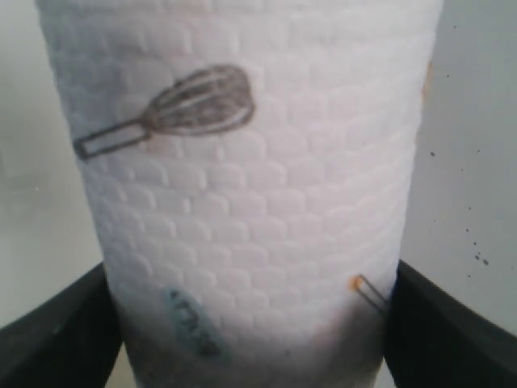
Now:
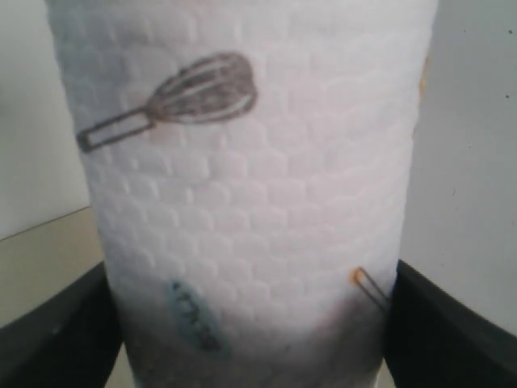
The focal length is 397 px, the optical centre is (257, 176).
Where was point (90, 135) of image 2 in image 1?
moved
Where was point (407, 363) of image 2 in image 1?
on the gripper
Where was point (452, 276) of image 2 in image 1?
out of view
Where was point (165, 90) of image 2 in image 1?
moved
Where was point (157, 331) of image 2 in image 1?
moved
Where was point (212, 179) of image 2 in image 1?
moved
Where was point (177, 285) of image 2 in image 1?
moved
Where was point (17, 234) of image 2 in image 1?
hidden
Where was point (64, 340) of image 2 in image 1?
on the gripper
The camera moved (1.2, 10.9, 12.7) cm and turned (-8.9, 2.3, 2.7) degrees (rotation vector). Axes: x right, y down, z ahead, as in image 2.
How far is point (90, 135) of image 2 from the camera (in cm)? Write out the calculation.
Same point in image 1: it moved, so can't triangulate
Estimated depth ≈ 6.6 cm
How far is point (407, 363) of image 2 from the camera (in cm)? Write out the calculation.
Same point in image 1: it moves with the camera, so can't triangulate
Estimated depth ≈ 8.8 cm
